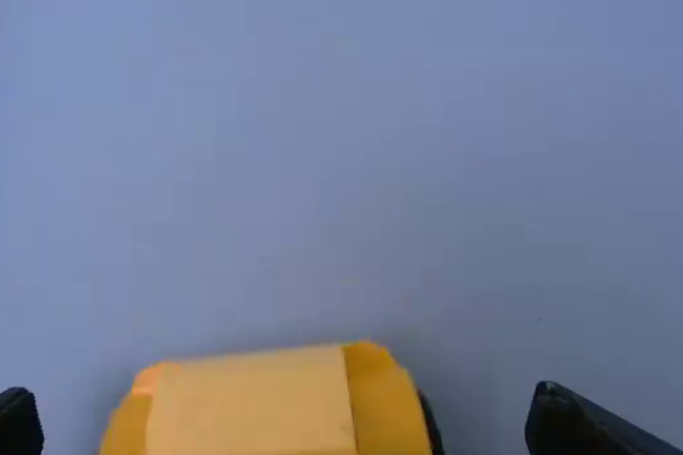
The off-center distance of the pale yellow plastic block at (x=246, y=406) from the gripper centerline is 0.6 cm to the left.
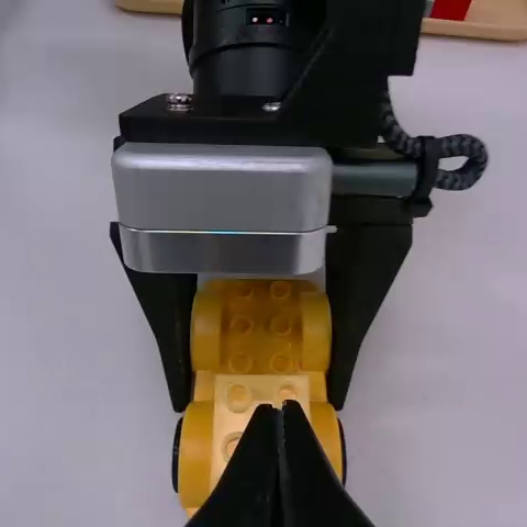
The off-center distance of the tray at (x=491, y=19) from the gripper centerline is 18.5 cm to the right.
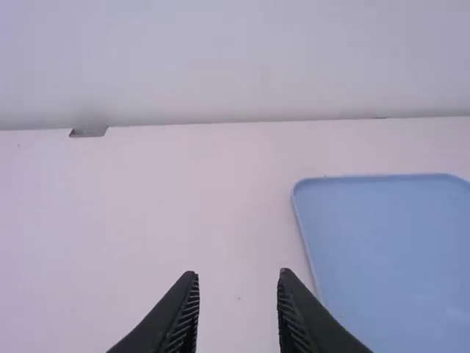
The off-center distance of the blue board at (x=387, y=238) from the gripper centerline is 18.9 cm to the right.
